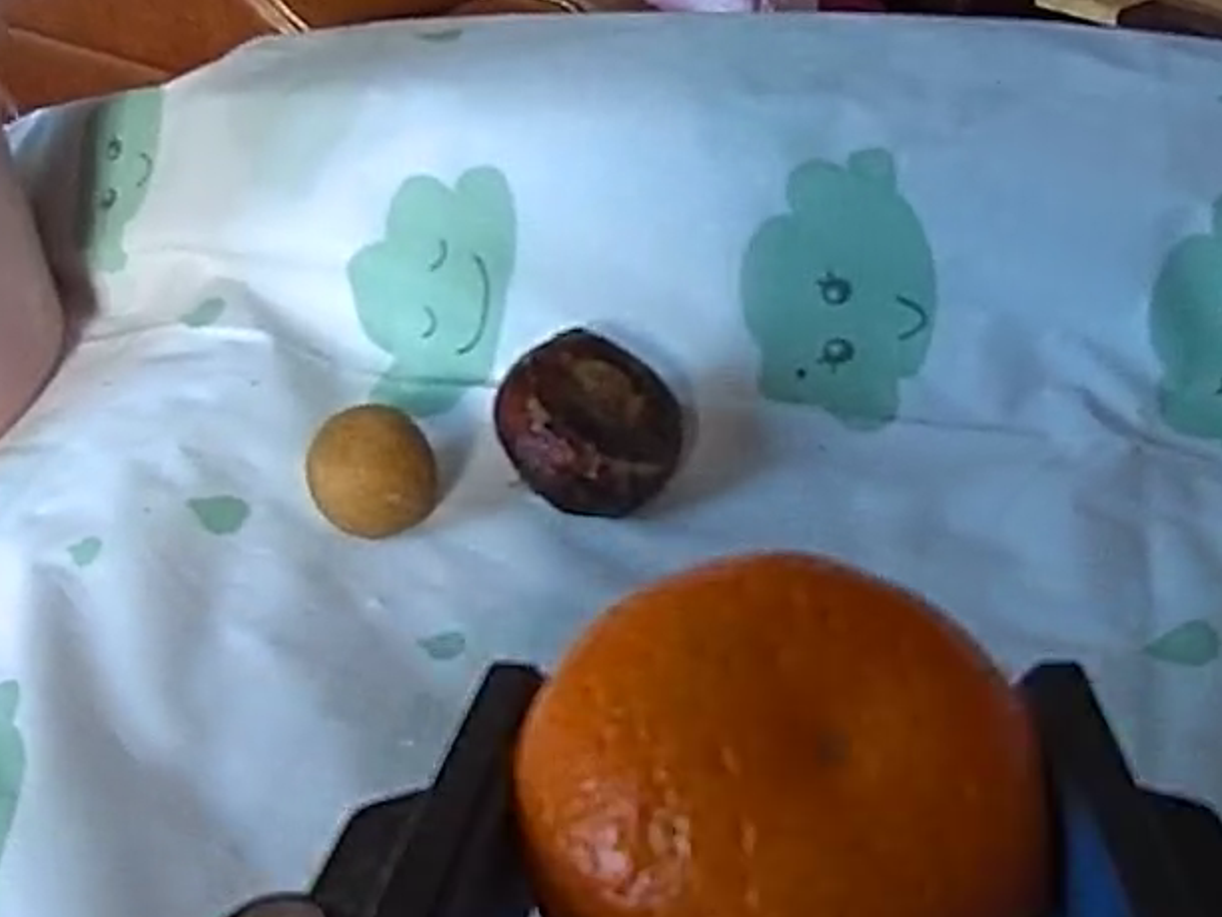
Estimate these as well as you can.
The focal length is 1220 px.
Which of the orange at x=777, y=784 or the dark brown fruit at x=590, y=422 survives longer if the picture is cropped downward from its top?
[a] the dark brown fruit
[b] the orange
[b] the orange
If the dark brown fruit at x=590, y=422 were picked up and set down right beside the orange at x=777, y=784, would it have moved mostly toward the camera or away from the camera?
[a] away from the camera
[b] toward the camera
[b] toward the camera
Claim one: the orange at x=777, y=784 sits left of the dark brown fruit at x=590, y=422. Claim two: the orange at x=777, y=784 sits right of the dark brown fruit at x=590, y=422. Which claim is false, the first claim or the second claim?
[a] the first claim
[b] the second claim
[a] the first claim
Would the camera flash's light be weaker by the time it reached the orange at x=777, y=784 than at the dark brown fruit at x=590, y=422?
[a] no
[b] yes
[a] no
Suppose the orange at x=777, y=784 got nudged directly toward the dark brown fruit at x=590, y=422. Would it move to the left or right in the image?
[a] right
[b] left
[b] left
